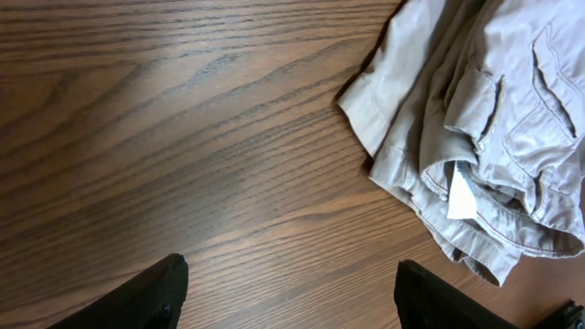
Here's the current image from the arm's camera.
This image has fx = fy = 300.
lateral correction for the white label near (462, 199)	Right.
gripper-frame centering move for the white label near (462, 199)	Right 15 centimetres and down 7 centimetres.
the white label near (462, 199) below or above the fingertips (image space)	Above.
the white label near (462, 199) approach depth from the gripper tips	15 centimetres.
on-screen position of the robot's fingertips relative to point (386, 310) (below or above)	Above.
